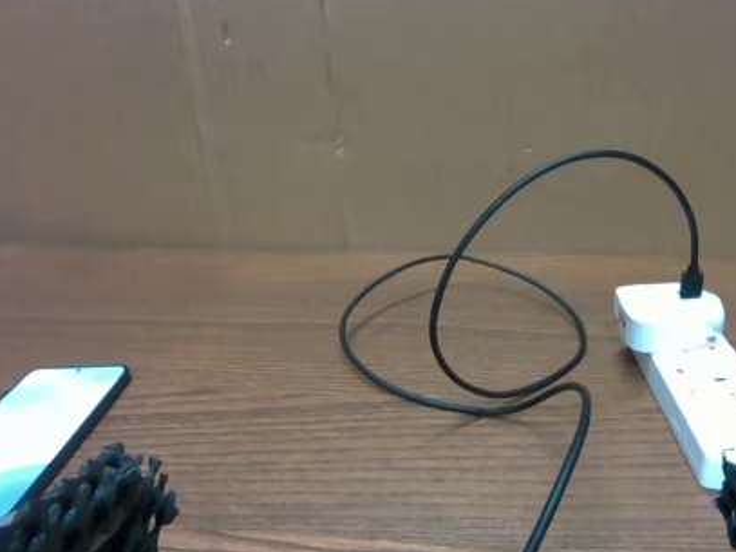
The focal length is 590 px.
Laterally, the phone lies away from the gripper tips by 27.2 centimetres left.
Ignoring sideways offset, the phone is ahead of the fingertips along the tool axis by 19.6 centimetres.
